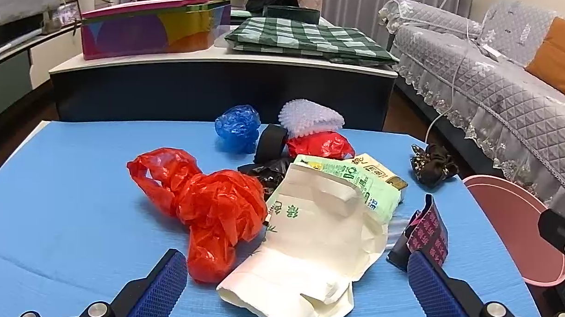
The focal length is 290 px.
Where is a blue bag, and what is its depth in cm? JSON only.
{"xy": [238, 126], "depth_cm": 33.1}
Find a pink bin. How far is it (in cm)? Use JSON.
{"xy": [516, 230], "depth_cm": 43.3}
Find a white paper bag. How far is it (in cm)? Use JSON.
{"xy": [312, 263], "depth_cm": 22.8}
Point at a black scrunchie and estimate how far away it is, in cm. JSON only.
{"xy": [432, 161], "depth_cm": 33.0}
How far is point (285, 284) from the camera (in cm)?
19.0
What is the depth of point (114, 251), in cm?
21.2
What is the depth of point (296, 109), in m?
0.372
